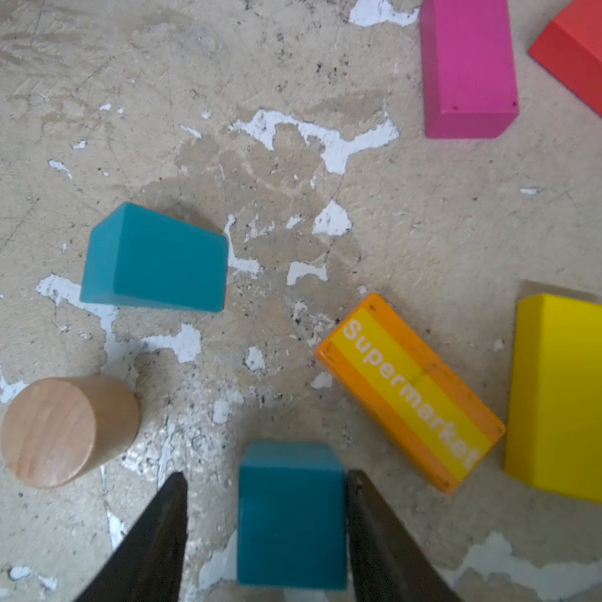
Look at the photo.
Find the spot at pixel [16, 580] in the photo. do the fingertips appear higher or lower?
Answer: Higher.
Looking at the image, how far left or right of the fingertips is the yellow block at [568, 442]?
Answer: Right 4 in.
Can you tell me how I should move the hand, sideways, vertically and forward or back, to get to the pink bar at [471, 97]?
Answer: Right 3 in, up 4 in, forward 3 in.
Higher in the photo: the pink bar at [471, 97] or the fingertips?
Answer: The pink bar at [471, 97].
